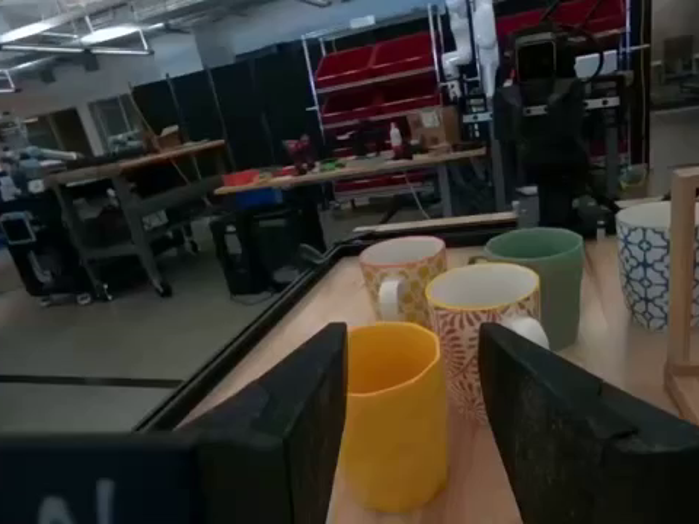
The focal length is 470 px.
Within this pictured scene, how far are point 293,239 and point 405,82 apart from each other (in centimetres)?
166.8

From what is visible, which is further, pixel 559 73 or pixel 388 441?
pixel 559 73

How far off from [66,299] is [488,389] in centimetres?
539.9

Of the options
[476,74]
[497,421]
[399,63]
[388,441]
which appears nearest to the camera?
[497,421]

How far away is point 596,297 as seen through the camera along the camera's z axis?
19.67 inches

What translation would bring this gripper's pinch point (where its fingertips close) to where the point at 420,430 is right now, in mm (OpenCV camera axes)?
(26, 82, 174)

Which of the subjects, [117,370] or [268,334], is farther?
[117,370]

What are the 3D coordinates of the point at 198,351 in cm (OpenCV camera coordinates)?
(-94.5, 56.6, 303.3)

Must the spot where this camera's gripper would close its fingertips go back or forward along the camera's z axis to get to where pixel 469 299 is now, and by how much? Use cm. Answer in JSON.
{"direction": "forward", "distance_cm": 24.6}

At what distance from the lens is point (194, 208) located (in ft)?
14.831

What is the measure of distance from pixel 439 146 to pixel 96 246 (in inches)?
122.86

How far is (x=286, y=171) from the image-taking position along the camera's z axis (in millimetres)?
3655

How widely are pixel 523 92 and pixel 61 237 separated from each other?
4736 millimetres

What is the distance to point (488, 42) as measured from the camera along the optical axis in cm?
285.1

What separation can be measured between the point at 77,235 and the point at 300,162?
82.52 inches

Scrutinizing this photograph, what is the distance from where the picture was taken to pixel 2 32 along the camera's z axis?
5.438 metres

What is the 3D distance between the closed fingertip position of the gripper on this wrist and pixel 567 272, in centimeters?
33.8

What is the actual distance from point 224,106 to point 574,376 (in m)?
5.358

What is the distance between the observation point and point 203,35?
5.451 metres

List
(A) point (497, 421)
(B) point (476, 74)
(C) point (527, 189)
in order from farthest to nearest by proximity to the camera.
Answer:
(B) point (476, 74)
(C) point (527, 189)
(A) point (497, 421)

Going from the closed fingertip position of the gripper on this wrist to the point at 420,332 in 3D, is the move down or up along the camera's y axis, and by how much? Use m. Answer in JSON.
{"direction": "down", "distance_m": 0.029}

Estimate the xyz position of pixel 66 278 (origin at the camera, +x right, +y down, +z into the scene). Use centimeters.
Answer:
(-262.3, 15.6, 452.4)

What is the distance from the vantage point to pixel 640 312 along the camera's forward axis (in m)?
0.430

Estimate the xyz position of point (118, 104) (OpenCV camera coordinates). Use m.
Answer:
(-2.728, -1.877, 5.758)

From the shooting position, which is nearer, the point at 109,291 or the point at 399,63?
the point at 399,63

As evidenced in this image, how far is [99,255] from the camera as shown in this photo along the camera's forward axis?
417.7 centimetres

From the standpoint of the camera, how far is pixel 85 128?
573.4 centimetres
